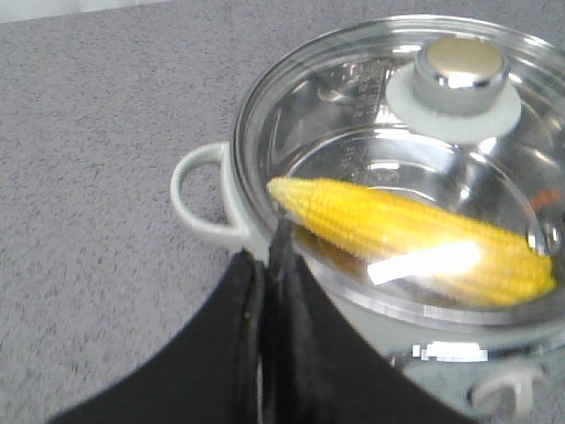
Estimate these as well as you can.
Need depth of the spot at pixel column 259, row 96 from the camera. (Unit: meters) No need to be exact. Answer: 0.34 m
What is the true 3D distance from the spot at pixel column 302, row 387 to the spot at pixel column 33, row 277 (meters)? No need to be exact. Answer: 0.39 m
Identify the one closer to the camera: the spot at pixel column 13, row 147 or the spot at pixel column 33, row 277. Answer: The spot at pixel column 33, row 277
Where along the depth axis is the spot at pixel column 83, row 159, counting from the camera (meters)? No need to be exact. Answer: 0.49 m
